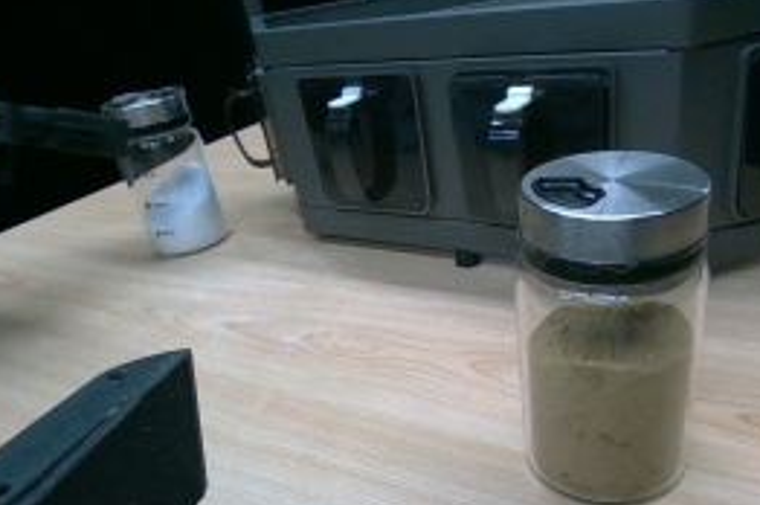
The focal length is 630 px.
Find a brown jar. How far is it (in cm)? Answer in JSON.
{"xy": [613, 332], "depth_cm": 17.8}
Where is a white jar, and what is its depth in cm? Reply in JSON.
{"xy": [166, 169], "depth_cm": 42.4}
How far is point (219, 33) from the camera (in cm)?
141.2
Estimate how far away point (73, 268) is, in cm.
45.4
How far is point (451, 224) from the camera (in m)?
0.37
